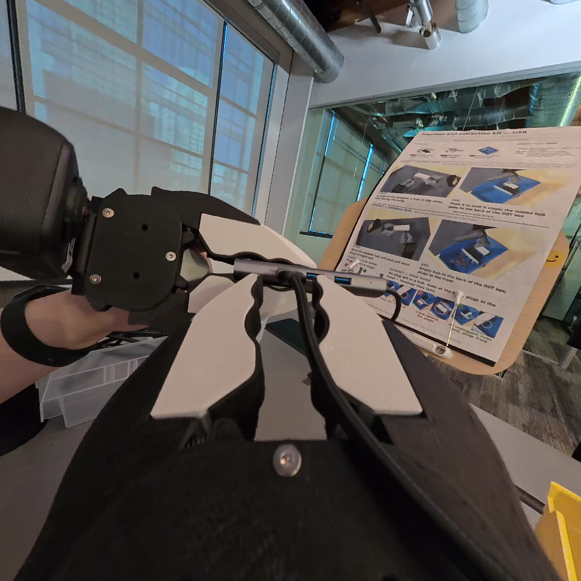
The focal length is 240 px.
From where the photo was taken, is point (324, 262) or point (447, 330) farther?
point (324, 262)

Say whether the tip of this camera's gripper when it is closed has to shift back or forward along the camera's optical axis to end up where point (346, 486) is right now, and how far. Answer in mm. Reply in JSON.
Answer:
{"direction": "back", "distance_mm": 99}

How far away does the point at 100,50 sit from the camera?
6.540ft

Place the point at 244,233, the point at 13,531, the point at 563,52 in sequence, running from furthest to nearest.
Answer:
the point at 563,52, the point at 13,531, the point at 244,233

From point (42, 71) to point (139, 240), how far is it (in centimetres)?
290.6

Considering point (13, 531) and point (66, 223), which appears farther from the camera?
point (13, 531)

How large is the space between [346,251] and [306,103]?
342.4 centimetres

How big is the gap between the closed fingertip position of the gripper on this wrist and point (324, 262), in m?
0.382

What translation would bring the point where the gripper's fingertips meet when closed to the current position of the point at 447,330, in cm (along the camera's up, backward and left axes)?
(-6.6, -21.4, -23.2)

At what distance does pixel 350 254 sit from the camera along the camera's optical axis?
0.488 metres

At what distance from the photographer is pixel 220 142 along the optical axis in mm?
2935

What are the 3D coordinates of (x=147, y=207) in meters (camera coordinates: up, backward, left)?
(0.051, -0.151, 0.088)

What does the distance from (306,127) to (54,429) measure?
4026mm

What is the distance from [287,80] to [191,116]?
1.463 metres

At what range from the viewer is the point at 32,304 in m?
0.194

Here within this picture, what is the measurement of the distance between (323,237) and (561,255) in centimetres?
477.8

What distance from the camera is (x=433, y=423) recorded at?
61 mm

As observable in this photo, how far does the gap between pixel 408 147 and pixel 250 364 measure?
624 millimetres

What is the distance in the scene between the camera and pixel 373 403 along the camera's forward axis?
65 millimetres

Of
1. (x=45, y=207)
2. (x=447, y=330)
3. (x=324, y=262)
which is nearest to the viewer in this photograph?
(x=45, y=207)

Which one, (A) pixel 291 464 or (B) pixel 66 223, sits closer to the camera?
(A) pixel 291 464

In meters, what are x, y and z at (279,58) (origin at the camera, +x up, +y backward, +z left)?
(2.879, -3.021, 0.137)

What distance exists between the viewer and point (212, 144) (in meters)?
2.878

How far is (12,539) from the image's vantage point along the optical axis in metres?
0.188

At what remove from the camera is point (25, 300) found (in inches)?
7.74

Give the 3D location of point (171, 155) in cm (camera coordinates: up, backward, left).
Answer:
(145.0, -261.1, 127.5)

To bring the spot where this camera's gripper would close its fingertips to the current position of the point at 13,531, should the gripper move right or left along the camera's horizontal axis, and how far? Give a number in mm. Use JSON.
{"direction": "left", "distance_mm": 217}
